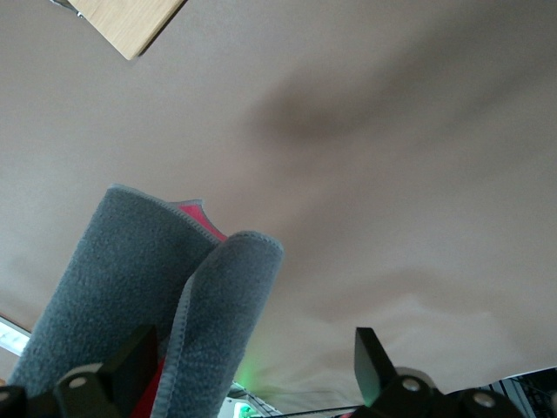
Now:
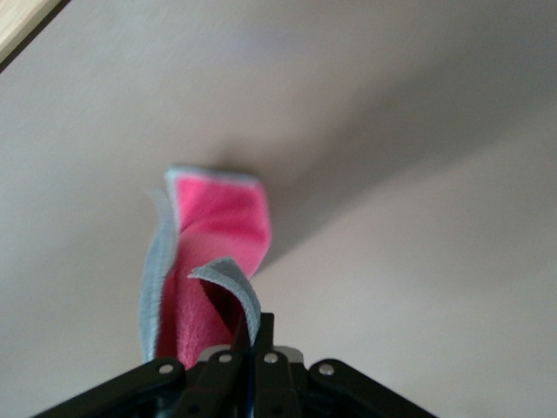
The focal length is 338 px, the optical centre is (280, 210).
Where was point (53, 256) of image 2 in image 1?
[176, 160]
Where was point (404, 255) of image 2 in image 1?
[418, 144]
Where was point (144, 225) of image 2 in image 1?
[235, 131]
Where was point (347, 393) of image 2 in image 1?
on the gripper
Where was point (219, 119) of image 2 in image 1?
[283, 48]
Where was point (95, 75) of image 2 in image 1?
[208, 26]
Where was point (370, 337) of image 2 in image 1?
[400, 221]
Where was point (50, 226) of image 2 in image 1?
[176, 137]
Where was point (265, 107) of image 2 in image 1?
[311, 36]
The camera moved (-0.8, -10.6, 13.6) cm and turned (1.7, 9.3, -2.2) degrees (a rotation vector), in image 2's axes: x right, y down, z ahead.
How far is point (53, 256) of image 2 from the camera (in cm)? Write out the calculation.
Same point in image 1: (176, 160)
Lens distortion: small
Without the rotation = (176, 160) rotated by (-1.7, -9.3, 2.2) degrees = (115, 162)
Disparity in y = 162 - 256 = -94 px
Pixels from centre = 162 - 210 = -48 px
Depth = (focal length · move down - pixels from centre · move ahead) / disparity = (338 · (-10.6) - (-48) · 13.6) / (-94) = (-3582.8 - (-652.8)) / (-94) = -2930 / (-94) = 31.2 cm
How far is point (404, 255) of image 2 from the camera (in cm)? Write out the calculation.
Same point in image 1: (418, 144)
Lens distortion: small
Without the rotation = (418, 144) rotated by (-1.7, -9.3, 2.2) degrees = (359, 161)
Disparity in y = 161 - 255 = -94 px
Pixels from centre = 161 - 210 = -49 px
Depth = (focal length · move down - pixels from centre · move ahead) / disparity = (338 · (-10.6) - (-49) · 13.6) / (-94) = (-3582.8 - (-666.4)) / (-94) = -2916.4 / (-94) = 31.0 cm
